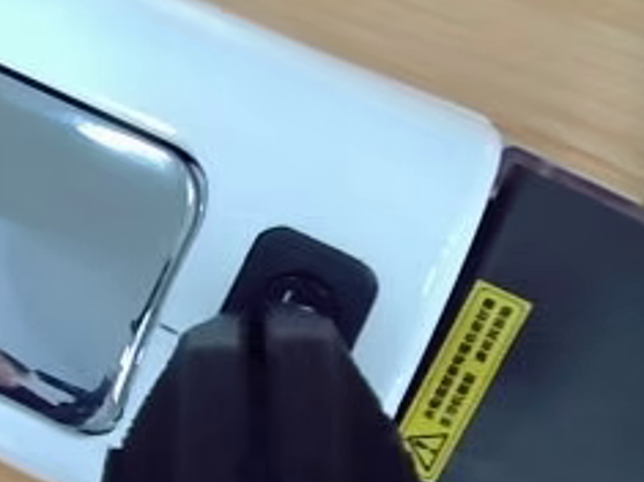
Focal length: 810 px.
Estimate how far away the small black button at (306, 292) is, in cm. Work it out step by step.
Real span ≈ 2.1 cm
Edges: (243, 264), (365, 319)
Span in pixels = sqrt((365 - 243)^2 + (319 - 264)^2) = 134 px
Distance from the camera = focal length * real span / span in pixels = 810 * 2.1 / 134 = 12.7 cm
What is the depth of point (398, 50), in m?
0.323
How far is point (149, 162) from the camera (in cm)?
12.7
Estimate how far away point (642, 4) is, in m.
0.305
